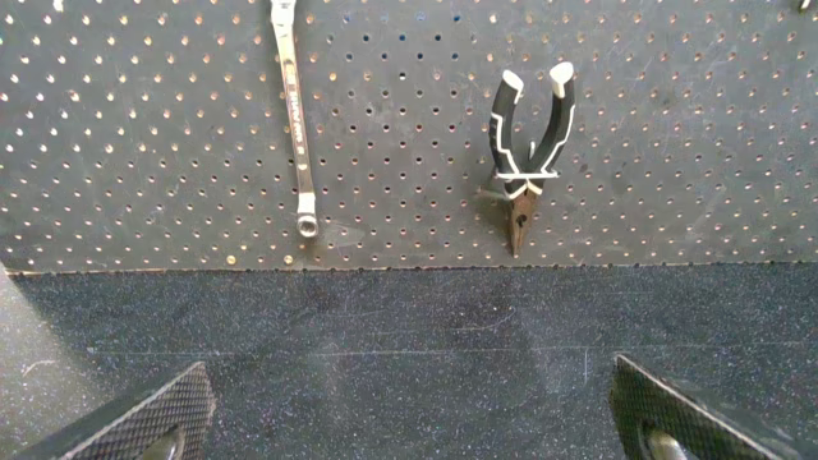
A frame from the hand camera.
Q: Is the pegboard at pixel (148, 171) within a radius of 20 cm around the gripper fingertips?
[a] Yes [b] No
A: [b]
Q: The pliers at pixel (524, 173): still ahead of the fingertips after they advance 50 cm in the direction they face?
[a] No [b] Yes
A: [a]
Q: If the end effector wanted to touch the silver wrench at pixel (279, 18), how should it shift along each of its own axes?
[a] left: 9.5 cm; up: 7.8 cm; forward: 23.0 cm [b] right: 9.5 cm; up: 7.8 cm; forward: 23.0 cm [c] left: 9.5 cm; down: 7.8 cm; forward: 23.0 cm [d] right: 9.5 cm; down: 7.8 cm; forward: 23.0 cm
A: [a]
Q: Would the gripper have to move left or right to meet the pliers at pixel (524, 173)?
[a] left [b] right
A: [b]
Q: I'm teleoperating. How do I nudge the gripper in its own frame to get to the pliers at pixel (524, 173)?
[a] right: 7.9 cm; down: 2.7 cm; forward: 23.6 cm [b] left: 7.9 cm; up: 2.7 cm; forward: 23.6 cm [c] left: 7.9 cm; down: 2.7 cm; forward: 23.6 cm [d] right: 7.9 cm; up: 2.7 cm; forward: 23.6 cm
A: [a]
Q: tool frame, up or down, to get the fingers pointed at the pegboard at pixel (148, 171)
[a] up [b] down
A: [b]
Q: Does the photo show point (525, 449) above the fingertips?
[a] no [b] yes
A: [a]
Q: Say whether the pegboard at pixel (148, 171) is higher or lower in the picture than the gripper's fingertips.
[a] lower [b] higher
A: [b]
